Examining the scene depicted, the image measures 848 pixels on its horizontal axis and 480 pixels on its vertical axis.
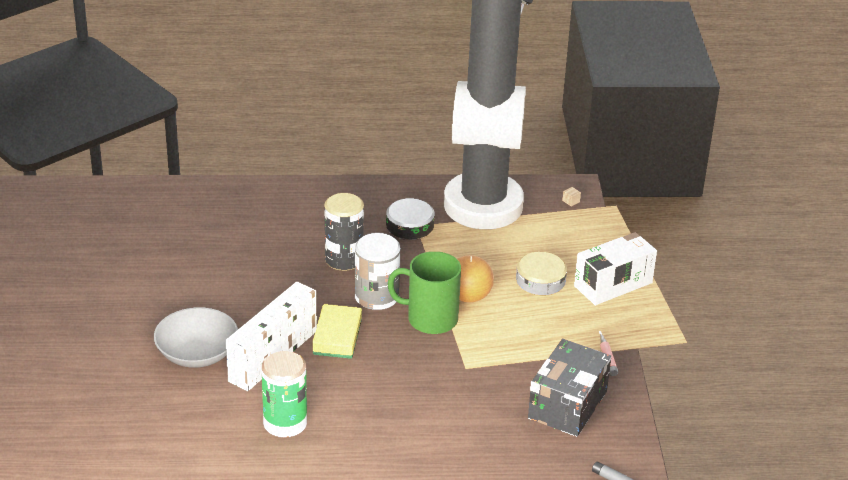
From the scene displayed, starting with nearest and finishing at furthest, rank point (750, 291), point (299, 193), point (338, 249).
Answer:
point (338, 249), point (299, 193), point (750, 291)

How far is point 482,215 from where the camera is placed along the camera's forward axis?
9.427ft

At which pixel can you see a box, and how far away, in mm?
[271, 334], 2538 mm

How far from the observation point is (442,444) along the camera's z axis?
2459 millimetres

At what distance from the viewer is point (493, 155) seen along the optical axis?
2.832 meters

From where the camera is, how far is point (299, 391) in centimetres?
241.3

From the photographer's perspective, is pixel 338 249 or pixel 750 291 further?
pixel 750 291

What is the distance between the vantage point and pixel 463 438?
8.105 ft

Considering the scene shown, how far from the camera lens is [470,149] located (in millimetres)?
2840

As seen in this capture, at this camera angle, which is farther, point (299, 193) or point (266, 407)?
point (299, 193)

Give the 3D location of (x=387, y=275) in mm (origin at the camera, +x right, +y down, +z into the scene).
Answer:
(-60, 58, 2665)

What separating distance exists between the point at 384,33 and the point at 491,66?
2.375 m

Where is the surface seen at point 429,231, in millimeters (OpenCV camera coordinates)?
(10, -15, 2868)

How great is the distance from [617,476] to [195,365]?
2.215 ft

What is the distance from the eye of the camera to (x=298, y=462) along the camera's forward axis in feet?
7.937

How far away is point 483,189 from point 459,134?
12.7cm

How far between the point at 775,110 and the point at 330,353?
2.534m

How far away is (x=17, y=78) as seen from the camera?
3.927m
